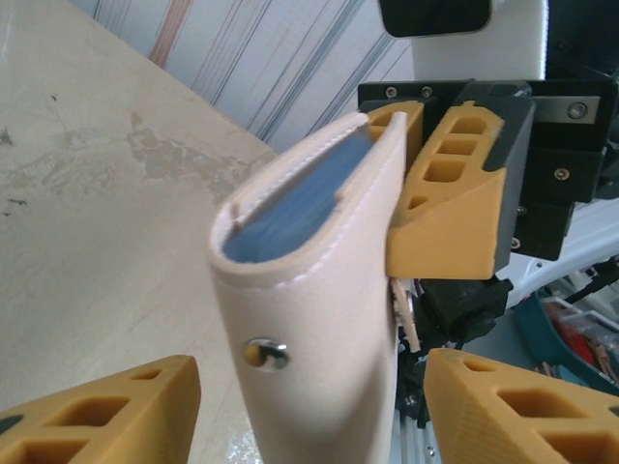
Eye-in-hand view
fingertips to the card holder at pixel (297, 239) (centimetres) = 5.1
